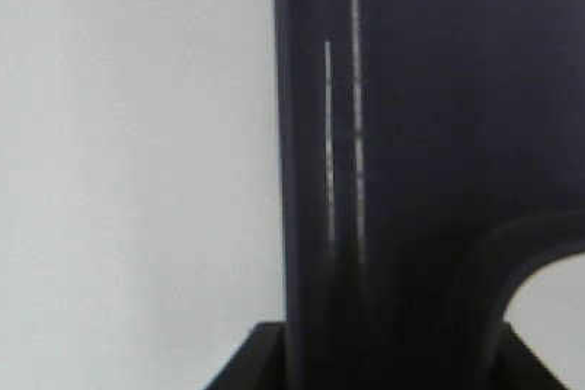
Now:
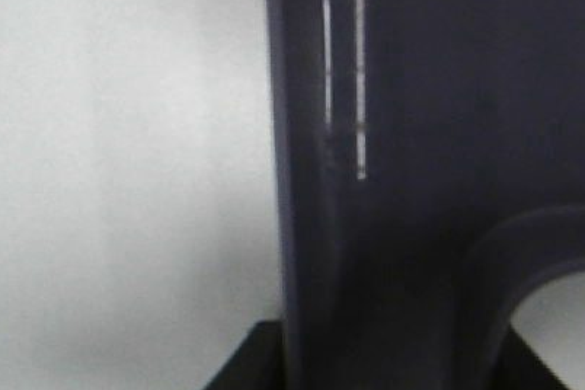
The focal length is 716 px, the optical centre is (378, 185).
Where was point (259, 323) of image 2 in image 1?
on the gripper
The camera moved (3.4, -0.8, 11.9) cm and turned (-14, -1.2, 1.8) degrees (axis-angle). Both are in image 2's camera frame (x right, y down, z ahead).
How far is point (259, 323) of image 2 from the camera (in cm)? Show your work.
In image 1: it moves with the camera, so can't triangulate
Estimated depth ≈ 11.5 cm
